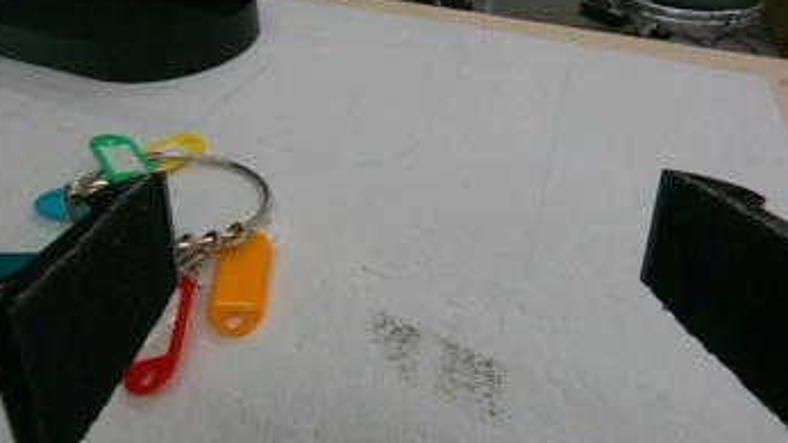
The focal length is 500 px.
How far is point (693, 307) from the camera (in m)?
0.081
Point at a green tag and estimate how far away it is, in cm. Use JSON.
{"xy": [123, 164], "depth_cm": 24.0}
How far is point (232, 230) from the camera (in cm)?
20.7
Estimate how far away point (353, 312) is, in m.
0.196
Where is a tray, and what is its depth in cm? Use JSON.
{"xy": [107, 17], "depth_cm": 42.8}
